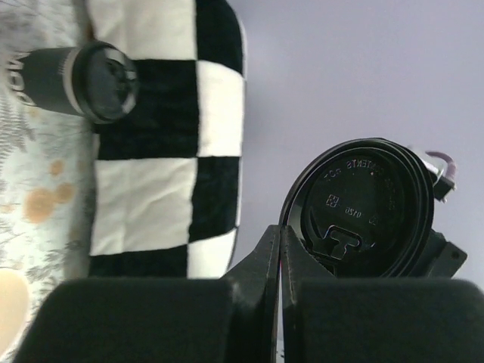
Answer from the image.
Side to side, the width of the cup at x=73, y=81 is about 2.7 inches.
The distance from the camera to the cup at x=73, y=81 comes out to 13.0 inches.
